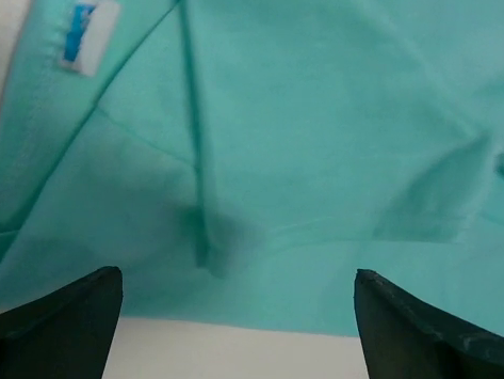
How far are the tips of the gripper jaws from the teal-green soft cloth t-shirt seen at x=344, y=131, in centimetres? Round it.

11

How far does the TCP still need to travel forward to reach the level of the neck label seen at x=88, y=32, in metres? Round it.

0.06

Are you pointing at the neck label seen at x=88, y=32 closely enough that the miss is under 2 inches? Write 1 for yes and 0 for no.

0

